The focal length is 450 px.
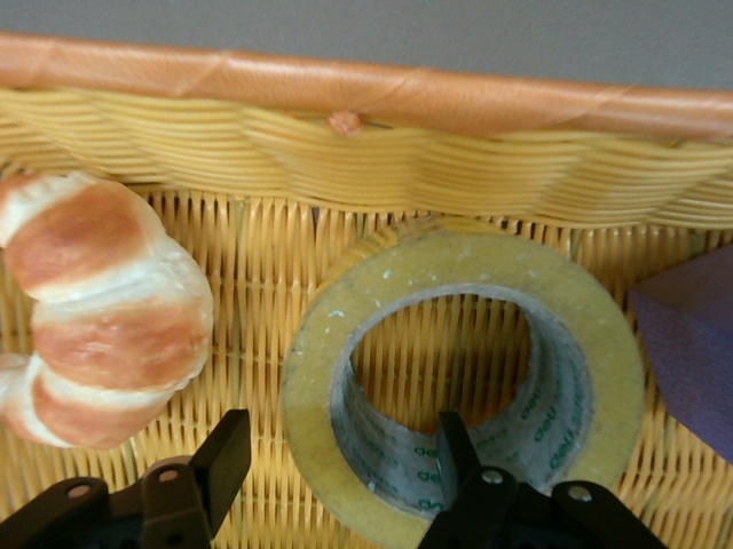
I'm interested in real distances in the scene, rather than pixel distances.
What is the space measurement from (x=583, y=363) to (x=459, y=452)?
47 millimetres

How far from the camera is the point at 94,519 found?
0.331ft

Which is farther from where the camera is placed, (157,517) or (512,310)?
(512,310)

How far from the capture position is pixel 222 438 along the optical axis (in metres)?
0.135

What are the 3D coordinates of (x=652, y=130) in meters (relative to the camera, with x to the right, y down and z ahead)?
(0.069, -0.037, 0.108)

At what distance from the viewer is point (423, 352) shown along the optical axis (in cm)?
18.6

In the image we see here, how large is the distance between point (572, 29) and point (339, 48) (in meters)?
0.083

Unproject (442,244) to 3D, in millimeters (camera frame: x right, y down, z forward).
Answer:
(20, -10, 125)

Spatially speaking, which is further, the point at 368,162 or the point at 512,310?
the point at 512,310

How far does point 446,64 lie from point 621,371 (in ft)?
0.392

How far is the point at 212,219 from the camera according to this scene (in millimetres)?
171

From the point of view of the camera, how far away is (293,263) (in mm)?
175

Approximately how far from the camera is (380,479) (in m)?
0.153

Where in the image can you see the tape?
[601,343]

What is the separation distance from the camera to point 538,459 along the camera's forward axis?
0.154m

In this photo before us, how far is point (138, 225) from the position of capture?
140 mm

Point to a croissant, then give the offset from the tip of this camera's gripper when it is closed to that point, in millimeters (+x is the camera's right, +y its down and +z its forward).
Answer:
[102,309], offset (-69, -53, -34)

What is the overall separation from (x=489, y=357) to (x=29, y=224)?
16.9cm

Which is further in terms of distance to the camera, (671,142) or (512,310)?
(512,310)
